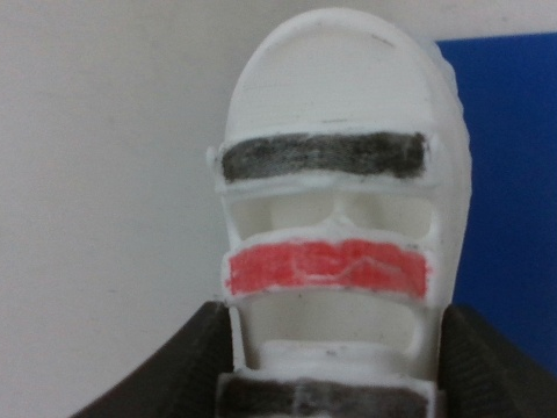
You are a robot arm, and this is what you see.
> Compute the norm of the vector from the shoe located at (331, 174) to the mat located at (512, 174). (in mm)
Approx. 94 millimetres
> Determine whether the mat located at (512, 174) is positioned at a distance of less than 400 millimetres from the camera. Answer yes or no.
Yes
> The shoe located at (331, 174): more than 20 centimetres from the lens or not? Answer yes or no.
No
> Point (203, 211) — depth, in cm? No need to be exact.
Approx. 18 centimetres
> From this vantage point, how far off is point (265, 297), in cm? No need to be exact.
Approx. 10 centimetres
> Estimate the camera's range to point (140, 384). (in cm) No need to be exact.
Approx. 8 centimetres
